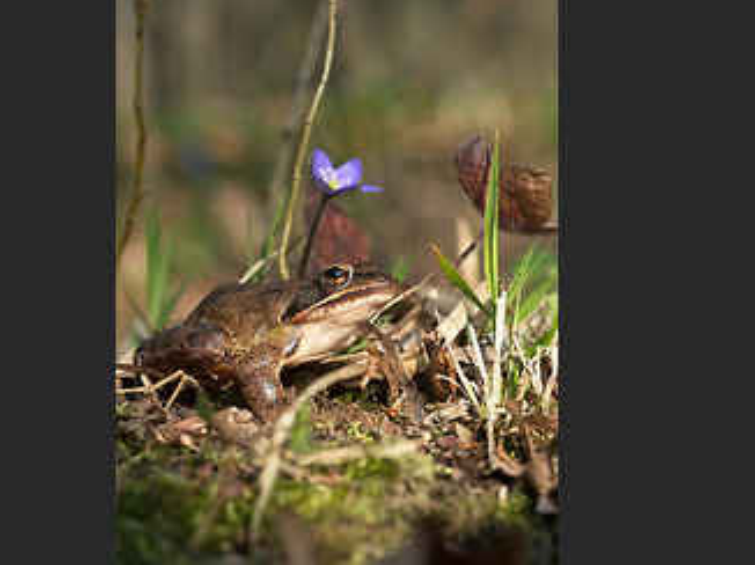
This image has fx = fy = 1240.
* **est. distance the green grass blade located at x=492, y=223 to the curled dead leaf located at x=512, y=188 (millimeters):** 16
* **measured depth of the green grass blade located at x=492, y=223 (millimeters):** 316
* **est. distance the small stick located at x=304, y=142 to the brown frog located at x=269, y=329 (millimeters):** 56
* **sensor-to-brown frog distance (millimeters):** 304
* **sensor-to-curled dead leaf located at x=512, y=188 distance (millimeters):** 327
* **the small stick located at x=304, y=142 depth estimate (millimeters):** 332
* **lens-to-point at x=543, y=401 distance (millimeters):** 309
